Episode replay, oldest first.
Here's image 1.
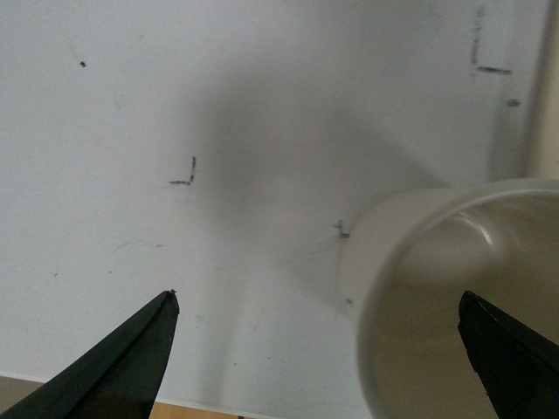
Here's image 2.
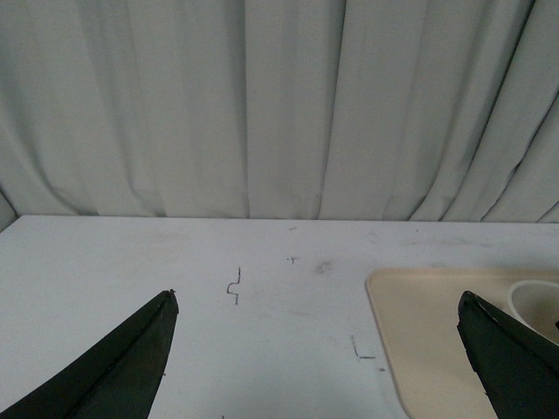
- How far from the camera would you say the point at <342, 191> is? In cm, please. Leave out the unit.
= 56.5
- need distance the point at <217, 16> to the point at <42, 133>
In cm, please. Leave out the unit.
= 31.6
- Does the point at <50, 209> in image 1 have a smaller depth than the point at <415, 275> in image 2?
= yes
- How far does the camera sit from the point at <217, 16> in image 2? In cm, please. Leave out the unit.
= 41.5
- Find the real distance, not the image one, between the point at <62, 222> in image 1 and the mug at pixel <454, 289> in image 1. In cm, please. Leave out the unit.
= 20.9
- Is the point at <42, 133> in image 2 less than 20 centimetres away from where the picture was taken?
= no
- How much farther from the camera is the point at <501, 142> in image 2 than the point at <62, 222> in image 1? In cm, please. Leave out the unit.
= 31.9
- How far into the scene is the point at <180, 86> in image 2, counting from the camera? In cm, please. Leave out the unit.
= 45.8
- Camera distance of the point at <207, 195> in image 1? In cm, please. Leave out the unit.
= 18.1
